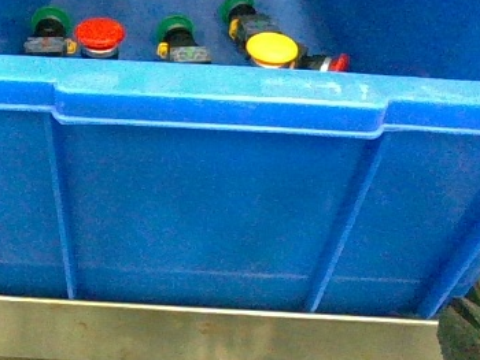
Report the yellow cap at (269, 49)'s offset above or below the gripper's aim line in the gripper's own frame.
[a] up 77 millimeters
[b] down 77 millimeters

b

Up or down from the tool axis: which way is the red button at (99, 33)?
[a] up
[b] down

b

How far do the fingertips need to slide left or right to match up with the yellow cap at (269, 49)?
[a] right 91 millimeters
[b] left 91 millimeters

a

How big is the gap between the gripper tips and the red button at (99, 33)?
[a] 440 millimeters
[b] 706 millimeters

a

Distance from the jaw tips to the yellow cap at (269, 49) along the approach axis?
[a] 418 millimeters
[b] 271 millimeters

a

